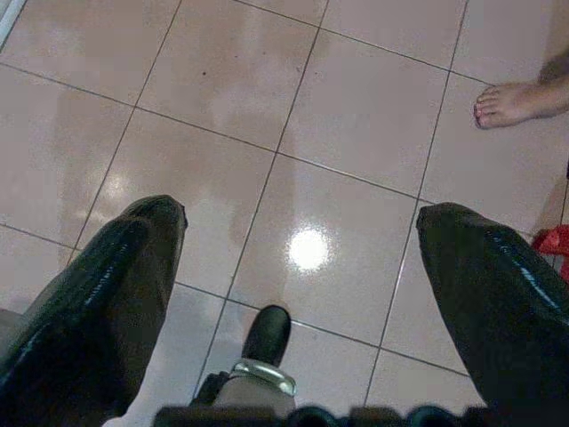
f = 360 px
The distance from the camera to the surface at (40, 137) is 68.7 centimeters.
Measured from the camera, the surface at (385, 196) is 69.3 centimeters away.
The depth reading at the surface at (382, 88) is 73.6 centimeters.
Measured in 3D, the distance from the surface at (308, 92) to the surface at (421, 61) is 25.1 centimeters.
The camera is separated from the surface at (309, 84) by 72.8 centimeters.
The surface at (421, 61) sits 75.1 centimeters from the camera.
